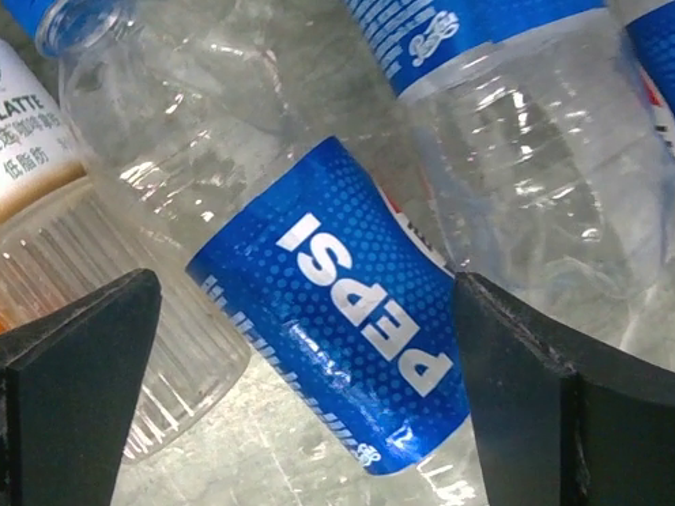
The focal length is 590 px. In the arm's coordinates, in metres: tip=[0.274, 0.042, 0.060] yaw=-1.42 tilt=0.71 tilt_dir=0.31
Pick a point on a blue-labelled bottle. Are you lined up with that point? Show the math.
Blue-labelled bottle: pixel (251, 193)
Spot straight below the gripper: (304, 286)
Offset right in the image ≈ -0.016 m
Offset up in the image ≈ 0.023 m
Image right, in the arm's axes = (cos(yaw), sin(yaw)) = (cos(-1.42), sin(-1.42)) = (0.150, -0.989)
Image up, in the arm's axes = (-sin(yaw), cos(yaw)) = (0.989, 0.150)
Move = offset right × image right + offset up × image up = -0.016 × (0.150, -0.989) + 0.023 × (0.989, 0.150) = (0.020, 0.019) m
Goal = tip + move = (0.274, 0.042) + (0.020, 0.019) = (0.294, 0.061) m
Distance to move = √(0.020² + 0.019²) = 0.028 m
Lined up (within 0.02 m)? 0.028 ≥ 0.02, so no
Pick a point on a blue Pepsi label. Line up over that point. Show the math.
Blue Pepsi label: pixel (331, 286)
Spot straight below the gripper: (304, 286)
Offset right in the image ≈ 0.006 m
Offset up in the image ≈ 0.001 m
Image right, in the arm's axes = (cos(yaw), sin(yaw)) = (cos(-1.42), sin(-1.42)) = (0.150, -0.989)
Image up, in the arm's axes = (-sin(yaw), cos(yaw)) = (0.989, 0.150)
Move = offset right × image right + offset up × image up = 0.006 × (0.150, -0.989) + 0.001 × (0.989, 0.150) = (0.002, -0.006) m
Goal = tip + move = (0.274, 0.042) + (0.002, -0.006) = (0.276, 0.036) m
Distance to move = √(0.002² + (-0.006)²) = 0.006 m
Lined up already (within 0.02 m)? 0.006 < 0.02, so yes
